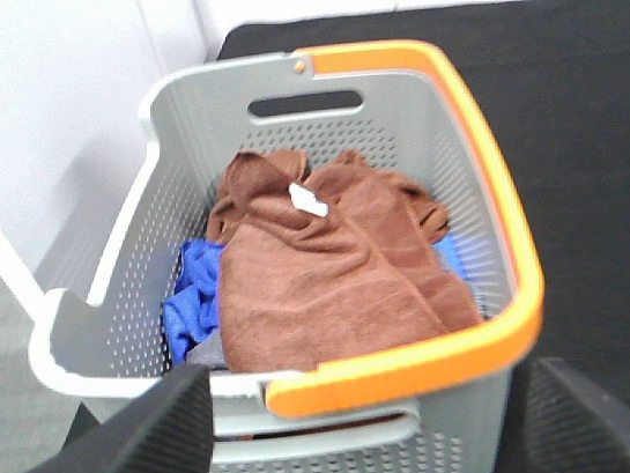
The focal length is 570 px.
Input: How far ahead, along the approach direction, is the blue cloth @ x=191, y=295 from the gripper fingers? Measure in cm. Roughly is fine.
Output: 32
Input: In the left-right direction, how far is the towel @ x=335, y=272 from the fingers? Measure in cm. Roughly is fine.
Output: 2 to the left
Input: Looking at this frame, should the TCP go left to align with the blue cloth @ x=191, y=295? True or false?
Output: True.
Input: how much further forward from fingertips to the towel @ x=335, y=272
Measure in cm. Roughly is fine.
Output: 32
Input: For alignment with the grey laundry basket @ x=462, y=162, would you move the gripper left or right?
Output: right
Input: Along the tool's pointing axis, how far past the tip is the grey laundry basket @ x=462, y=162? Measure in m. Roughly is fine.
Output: 0.33
